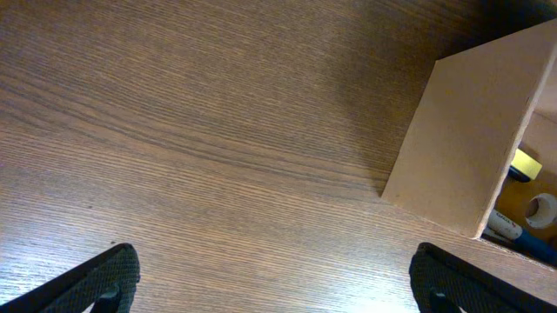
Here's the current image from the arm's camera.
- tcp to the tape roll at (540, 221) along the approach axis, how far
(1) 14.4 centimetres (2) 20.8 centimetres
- 1
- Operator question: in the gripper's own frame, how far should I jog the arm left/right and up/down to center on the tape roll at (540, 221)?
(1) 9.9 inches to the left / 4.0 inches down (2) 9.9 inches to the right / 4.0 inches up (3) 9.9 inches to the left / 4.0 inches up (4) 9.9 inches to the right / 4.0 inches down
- 4
